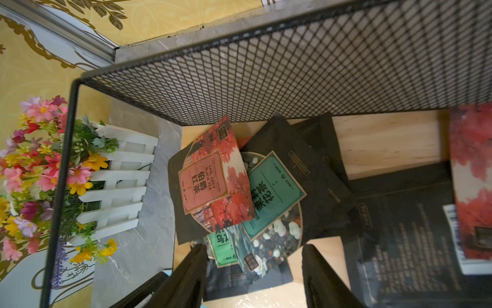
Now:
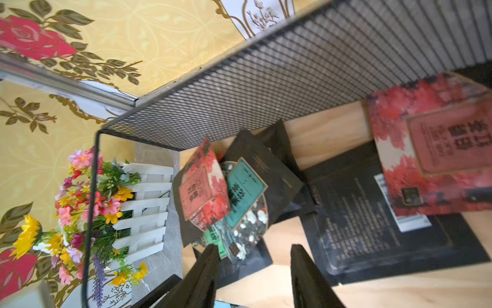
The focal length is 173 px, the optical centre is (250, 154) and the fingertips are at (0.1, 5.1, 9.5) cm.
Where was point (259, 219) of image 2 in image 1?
[290, 232]
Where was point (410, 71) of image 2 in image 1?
out of view
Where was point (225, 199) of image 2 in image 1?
[246, 200]
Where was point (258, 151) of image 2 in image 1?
[296, 148]
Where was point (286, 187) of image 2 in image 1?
[332, 201]
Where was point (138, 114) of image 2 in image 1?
[136, 70]
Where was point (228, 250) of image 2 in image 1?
[242, 261]
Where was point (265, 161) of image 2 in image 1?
[305, 162]
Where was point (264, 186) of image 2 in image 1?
[302, 193]
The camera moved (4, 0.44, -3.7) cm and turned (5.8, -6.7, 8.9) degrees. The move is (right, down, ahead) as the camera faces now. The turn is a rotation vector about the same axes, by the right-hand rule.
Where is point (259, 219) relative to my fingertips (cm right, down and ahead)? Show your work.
In image 1: (290, 232)
Lens distortion: small
Without the rotation = (290, 232) rotated by (-5.8, 6.7, -8.9) degrees = (329, 248)
Disparity in x = 329 - 259 = 70 px
Pixels from centre = 329 - 250 = 79 px
Depth = (focal length × move right - pixels from centre × move ahead) / disparity = (173 × 4 - 79 × (-3.7)) / 70 = (692 - (-292.3)) / 70 = 984.3 / 70 = 14.1 cm
Right of the camera ≈ 0.7 cm
Down from the camera ≈ 4.9 cm
From the fingertips = (right, down, depth) - fingertips = (0.7, 4.9, 14.1) - (0.1, 5.1, 9.5) = (0.6, -0.2, 4.6) cm
Would closing now pinch that exact spot? no
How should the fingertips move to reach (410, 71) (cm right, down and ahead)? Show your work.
In image 1: out of view, so can't triangulate
Depth by eye ≈ 10.9 cm
Right of the camera ≈ 10.1 cm
Down from the camera ≈ -4.9 cm
From the fingertips = (right, down, depth) - fingertips = (10.1, -4.9, 10.9) - (0.1, 5.1, 9.5) = (10.0, -10.0, 1.4) cm
Would closing now pinch that exact spot? no
